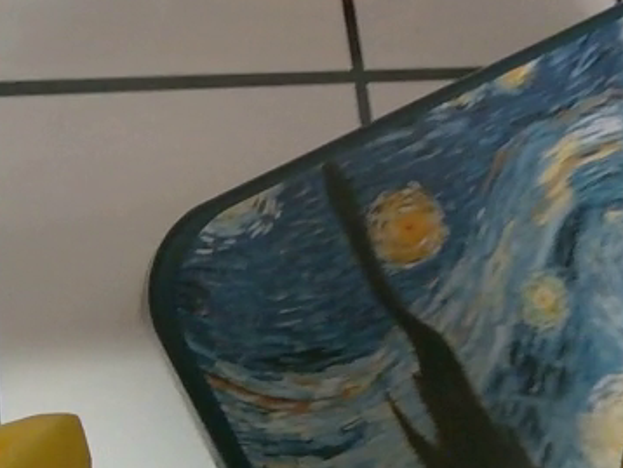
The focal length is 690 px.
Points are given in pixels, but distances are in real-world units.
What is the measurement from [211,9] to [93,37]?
3.1cm

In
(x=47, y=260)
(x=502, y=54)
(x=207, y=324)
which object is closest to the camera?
(x=207, y=324)

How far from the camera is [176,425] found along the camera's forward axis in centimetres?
16.6

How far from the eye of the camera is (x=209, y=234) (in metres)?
0.099

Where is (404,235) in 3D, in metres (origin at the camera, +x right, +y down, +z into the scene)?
(0.015, 0.000, 0.107)

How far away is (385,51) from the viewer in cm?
19.5

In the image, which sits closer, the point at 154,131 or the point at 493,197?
the point at 493,197

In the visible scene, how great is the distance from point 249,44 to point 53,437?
12.4 centimetres

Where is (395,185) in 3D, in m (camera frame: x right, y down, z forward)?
(0.013, -0.008, 0.107)

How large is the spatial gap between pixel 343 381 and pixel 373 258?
0.062 ft

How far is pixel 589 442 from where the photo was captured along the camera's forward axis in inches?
4.41

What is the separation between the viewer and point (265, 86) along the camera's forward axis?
0.183m

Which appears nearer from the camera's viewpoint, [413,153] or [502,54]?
[413,153]

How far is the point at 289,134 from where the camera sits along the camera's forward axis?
7.23 inches

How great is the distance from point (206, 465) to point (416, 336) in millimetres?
84

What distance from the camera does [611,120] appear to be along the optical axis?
0.398ft

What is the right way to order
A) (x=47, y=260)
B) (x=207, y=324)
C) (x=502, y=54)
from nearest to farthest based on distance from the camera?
(x=207, y=324), (x=47, y=260), (x=502, y=54)

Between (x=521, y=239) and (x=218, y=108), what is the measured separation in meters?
0.095

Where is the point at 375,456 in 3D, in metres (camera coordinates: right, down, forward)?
(0.009, 0.032, 0.102)

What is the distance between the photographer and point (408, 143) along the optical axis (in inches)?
4.29

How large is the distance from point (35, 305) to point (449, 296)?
100 mm

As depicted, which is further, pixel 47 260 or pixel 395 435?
pixel 47 260

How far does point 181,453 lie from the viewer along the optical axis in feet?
0.545
